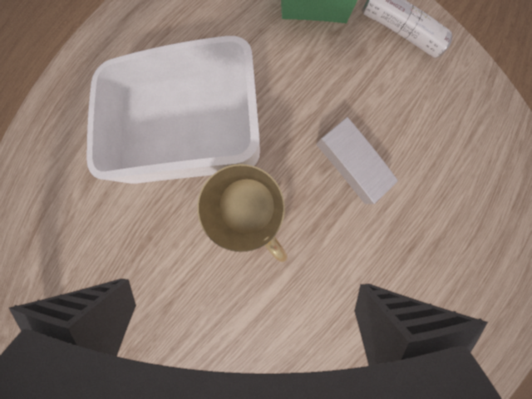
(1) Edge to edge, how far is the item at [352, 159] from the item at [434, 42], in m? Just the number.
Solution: 0.174
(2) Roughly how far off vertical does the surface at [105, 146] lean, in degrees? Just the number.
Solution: 0
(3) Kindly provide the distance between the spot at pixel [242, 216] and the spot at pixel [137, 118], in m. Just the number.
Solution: 0.187
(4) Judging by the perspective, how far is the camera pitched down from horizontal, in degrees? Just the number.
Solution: 89
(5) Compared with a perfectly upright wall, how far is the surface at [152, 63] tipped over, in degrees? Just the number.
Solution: 0
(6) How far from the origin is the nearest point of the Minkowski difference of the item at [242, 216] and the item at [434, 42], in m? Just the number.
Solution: 0.283
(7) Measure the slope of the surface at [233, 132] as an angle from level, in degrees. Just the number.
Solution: 0
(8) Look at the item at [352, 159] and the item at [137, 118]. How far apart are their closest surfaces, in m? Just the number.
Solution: 0.068
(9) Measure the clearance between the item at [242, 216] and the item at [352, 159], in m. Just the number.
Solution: 0.077
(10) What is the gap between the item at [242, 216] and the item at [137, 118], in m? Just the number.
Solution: 0.005
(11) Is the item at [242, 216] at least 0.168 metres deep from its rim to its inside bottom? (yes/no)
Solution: no
